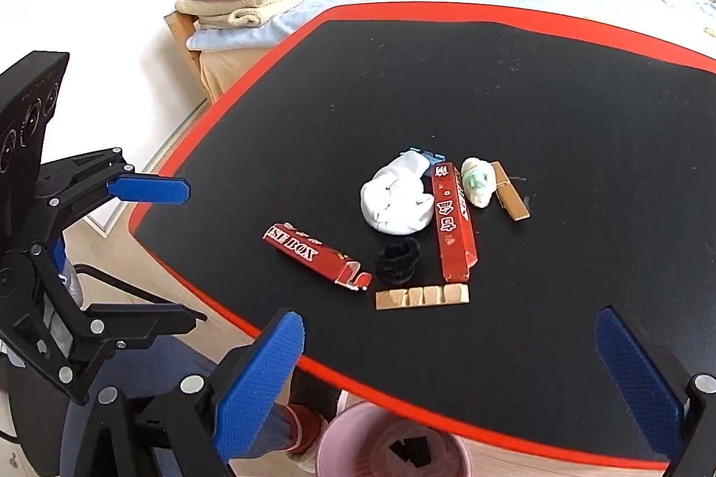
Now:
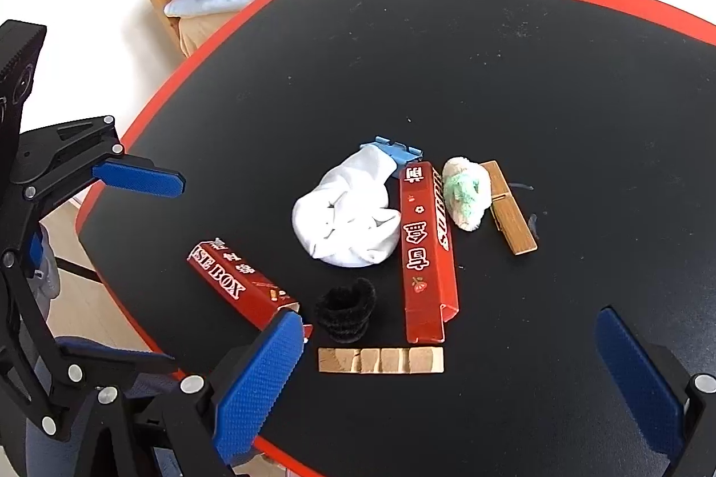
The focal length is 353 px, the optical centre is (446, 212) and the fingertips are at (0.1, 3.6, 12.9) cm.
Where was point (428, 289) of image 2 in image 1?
[456, 243]
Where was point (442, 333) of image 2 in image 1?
[467, 275]
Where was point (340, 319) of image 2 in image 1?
[397, 264]
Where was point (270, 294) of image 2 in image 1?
[338, 255]
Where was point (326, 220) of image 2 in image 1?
[385, 196]
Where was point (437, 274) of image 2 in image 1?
[462, 235]
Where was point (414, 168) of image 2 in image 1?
[441, 167]
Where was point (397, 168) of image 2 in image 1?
[429, 167]
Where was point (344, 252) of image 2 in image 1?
[395, 221]
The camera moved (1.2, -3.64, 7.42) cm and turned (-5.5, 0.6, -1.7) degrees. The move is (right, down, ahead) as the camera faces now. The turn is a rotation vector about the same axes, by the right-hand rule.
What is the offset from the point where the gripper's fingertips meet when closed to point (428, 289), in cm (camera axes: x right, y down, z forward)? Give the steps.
In image 1: (456, 243)
Lens distortion: small
Without the rotation = (456, 243) rotated by (5.5, -0.6, 1.7) degrees = (452, 209)
Disparity in y = 209 − 289 = -80 px
Pixels from centre = 209 − 212 = -3 px
Depth = (focal length × move down − pixels from centre × move ahead) / disparity = (353 × (-3.64) − (-3) × 7.42) / (-80) = (-1284.92 − (-22.26)) / (-80) = -1262.66 / (-80) = 15.8 cm
Right of the camera = (x − centre x) × depth / focal length = (428 − 446) × 15.8 / 353 = -0.8 cm
Down from the camera = (y − centre y) × depth / focal length = (289 − 212) × 15.8 / 353 = 3.4 cm
From the fingertips = (right, down, depth) − fingertips = (-0.8, 3.4, 15.8) − (0.1, 3.6, 12.9) = (-0.9, -0.2, 2.9) cm
Between the fingers? no
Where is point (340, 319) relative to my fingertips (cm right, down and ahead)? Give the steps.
In image 1: (397, 264)
Lens distortion: small
Without the rotation = (397, 264) rotated by (5.5, -0.6, 1.7) degrees = (393, 228)
Disparity in y = 228 − 319 = -91 px
Pixels from centre = 228 − 212 = 16 px
Depth = (focal length × move down − pixels from centre × move ahead) / disparity = (353 × (-3.64) − 16 × 7.42) / (-91) = (-1284.92 − 118.72) / (-91) = -1403.64 / (-91) = 15.4 cm
Right of the camera ≈ -4.9 cm
Down from the camera ≈ 5.0 cm
From the fingertips = (right, down, depth) − fingertips = (-4.9, 5.0, 15.4) − (0.1, 3.6, 12.9) = (-5.0, 1.4, 2.5) cm
Between the fingers? no
